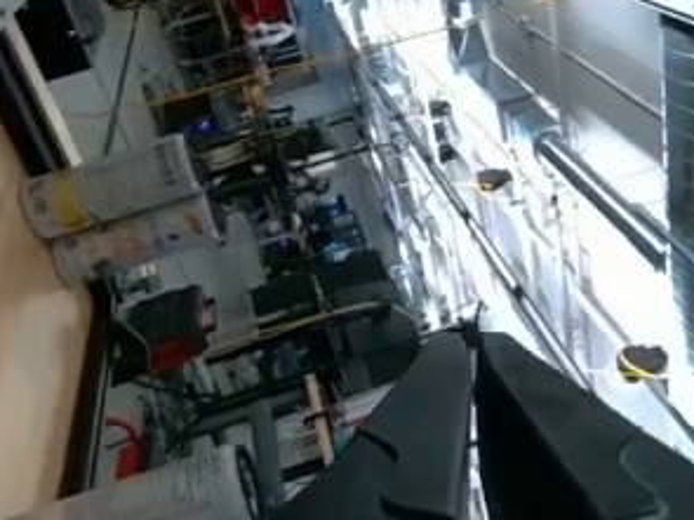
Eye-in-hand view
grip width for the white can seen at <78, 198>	5 cm.
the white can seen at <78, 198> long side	15 cm.
